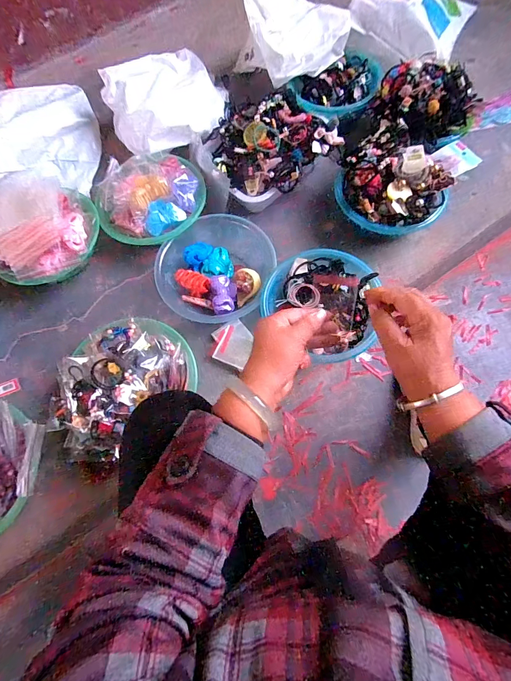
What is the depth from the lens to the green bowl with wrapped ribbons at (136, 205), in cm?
72.5
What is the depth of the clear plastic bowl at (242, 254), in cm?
69.7
